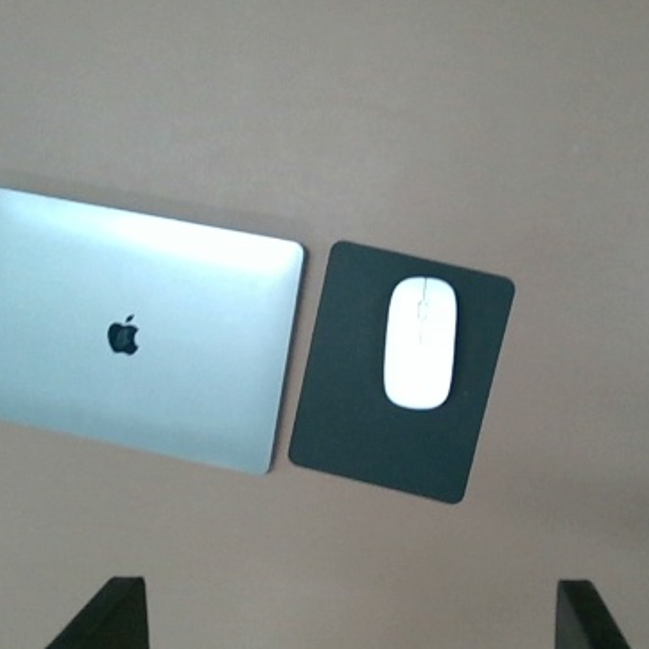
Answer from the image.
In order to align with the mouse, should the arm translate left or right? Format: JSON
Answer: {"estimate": "right"}
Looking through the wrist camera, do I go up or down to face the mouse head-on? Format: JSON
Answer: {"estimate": "up"}
